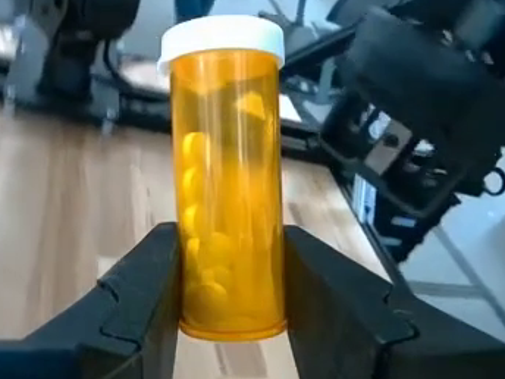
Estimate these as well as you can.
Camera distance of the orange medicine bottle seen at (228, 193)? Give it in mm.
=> Around 95 mm
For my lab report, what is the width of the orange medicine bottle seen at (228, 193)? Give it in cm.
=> Around 2 cm
